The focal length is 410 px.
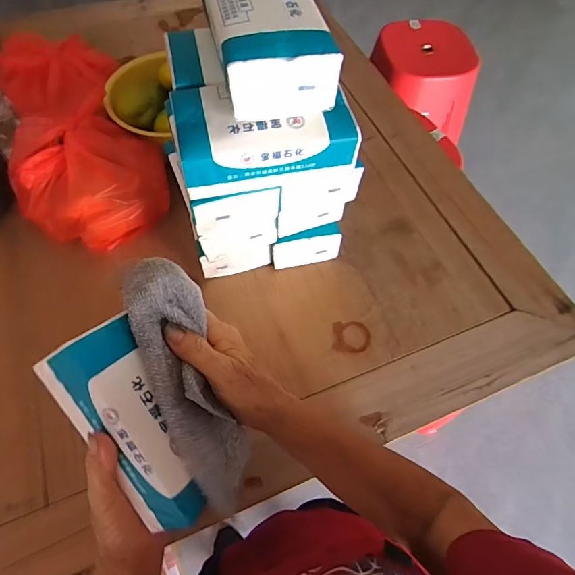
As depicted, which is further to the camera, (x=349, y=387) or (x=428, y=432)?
(x=428, y=432)

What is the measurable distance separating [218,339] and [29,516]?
0.289 m

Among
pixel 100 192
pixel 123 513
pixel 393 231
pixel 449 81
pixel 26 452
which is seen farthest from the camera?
pixel 449 81

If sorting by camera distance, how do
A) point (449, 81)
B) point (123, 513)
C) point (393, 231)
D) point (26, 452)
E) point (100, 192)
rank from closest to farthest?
point (123, 513) < point (26, 452) < point (100, 192) < point (393, 231) < point (449, 81)

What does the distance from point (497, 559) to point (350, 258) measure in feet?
1.204

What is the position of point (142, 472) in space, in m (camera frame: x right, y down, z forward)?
(-0.104, 0.132, 0.294)

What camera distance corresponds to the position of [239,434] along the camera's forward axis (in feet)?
1.146

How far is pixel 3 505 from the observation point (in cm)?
42.2

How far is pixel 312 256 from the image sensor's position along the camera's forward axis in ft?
1.798

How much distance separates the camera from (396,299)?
21.25 inches

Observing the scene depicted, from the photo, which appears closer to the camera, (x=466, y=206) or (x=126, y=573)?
(x=126, y=573)

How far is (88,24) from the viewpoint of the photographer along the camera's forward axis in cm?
79.0

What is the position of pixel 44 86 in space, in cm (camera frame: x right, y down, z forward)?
(-36.3, -30.0, 61.5)

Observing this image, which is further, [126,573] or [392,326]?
[392,326]

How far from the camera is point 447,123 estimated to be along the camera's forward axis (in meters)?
1.263

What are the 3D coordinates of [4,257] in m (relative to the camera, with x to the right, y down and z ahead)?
(-0.377, -0.040, 0.548)

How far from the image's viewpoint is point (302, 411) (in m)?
0.348

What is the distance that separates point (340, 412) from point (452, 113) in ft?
3.616

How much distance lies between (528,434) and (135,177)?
132.1 centimetres

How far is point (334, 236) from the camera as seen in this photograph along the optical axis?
52.4 centimetres

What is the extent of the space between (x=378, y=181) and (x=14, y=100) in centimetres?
55.2

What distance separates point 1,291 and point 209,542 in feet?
3.052

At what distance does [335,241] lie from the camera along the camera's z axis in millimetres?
533
